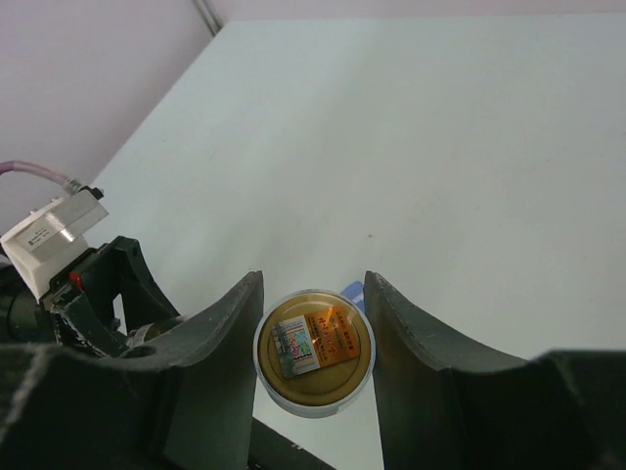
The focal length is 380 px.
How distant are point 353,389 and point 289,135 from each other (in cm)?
55.8

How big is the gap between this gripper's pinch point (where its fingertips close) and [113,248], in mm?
237

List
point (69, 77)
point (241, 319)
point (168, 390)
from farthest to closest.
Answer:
point (69, 77) → point (241, 319) → point (168, 390)

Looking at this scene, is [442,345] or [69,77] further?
[69,77]

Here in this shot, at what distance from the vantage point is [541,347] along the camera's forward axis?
0.356 meters

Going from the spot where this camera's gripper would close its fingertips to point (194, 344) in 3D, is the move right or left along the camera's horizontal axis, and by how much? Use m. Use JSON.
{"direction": "left", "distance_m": 0.025}

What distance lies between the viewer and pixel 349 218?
0.503m

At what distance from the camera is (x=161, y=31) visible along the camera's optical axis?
85.0 centimetres

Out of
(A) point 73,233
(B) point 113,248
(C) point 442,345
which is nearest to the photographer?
(C) point 442,345

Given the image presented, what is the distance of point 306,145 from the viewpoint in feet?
1.982

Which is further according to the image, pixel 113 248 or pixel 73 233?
pixel 113 248

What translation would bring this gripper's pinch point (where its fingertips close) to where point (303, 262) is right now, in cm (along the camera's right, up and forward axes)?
(-1.6, -1.6, 34.2)

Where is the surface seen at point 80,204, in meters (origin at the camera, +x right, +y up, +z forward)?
(-0.164, 0.023, 0.262)

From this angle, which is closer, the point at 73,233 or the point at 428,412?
the point at 428,412

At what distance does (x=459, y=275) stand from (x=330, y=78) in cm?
43.0

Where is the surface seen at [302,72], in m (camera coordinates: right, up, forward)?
(-0.027, 0.305, 0.707)

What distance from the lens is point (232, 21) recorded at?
0.914 m

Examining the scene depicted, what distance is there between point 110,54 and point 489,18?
0.716 m

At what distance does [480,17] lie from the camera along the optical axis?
0.621 meters

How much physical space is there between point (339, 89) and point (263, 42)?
10.95 inches

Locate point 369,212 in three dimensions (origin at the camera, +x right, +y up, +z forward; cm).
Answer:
(6.7, 3.2, 49.8)

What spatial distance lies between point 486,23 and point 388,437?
689 mm

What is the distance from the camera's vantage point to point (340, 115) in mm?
613

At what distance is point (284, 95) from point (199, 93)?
21.8 cm

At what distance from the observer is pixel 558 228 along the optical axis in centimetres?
40.5

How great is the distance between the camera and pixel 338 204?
521mm

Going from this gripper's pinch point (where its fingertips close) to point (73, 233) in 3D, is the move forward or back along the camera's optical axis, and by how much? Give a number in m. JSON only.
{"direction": "forward", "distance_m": 0.101}
